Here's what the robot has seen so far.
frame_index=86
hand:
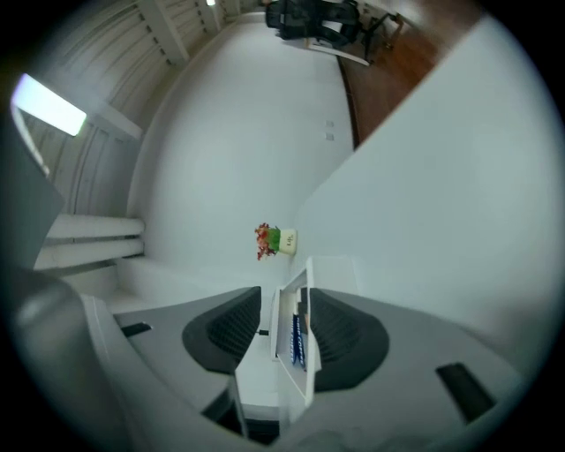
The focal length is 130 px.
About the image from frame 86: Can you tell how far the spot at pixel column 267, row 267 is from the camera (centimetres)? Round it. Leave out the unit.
117

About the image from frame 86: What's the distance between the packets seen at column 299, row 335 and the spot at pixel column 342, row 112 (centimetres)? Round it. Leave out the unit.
199

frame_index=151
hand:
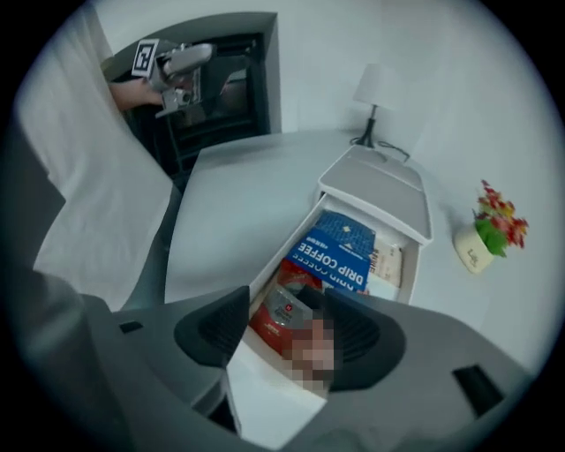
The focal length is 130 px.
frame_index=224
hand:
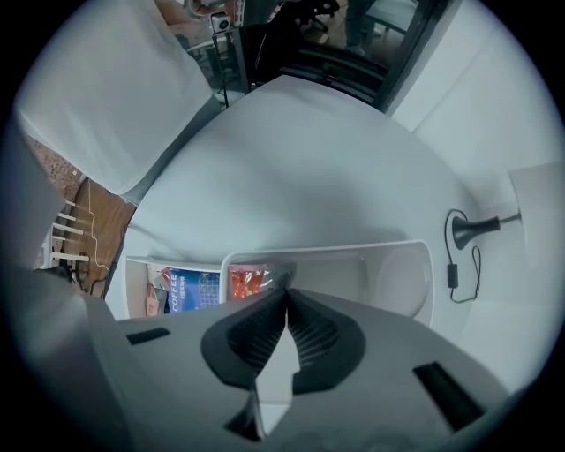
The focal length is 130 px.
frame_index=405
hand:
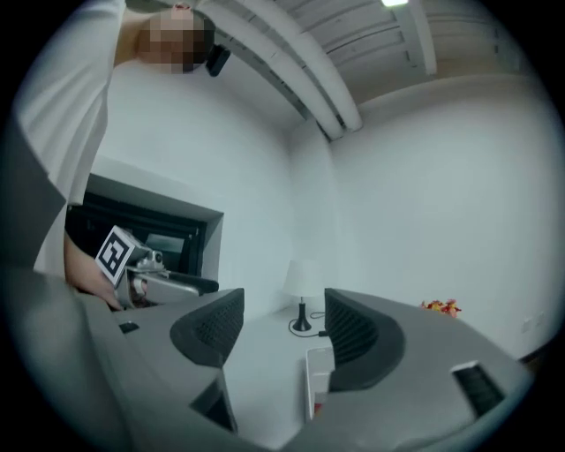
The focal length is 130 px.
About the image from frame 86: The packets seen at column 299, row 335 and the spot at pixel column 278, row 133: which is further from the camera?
spot at pixel column 278, row 133

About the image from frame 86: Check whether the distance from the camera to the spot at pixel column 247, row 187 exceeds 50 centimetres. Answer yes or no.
yes

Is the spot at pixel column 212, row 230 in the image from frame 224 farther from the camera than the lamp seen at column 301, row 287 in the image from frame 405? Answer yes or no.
no

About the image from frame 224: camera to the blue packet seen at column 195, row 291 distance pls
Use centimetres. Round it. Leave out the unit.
14

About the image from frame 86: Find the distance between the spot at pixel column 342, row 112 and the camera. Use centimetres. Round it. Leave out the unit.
125

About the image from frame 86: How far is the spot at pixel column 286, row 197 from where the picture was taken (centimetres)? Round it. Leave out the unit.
119

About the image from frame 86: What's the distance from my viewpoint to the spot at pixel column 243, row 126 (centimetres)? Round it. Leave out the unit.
116

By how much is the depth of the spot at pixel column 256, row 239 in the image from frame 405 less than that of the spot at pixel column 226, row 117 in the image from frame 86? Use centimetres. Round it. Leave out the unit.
32

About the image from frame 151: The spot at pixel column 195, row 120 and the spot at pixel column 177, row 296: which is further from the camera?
spot at pixel column 195, row 120

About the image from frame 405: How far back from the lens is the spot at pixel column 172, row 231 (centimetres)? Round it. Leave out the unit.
68

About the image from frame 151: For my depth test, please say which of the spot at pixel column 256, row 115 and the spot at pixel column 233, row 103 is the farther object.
spot at pixel column 233, row 103

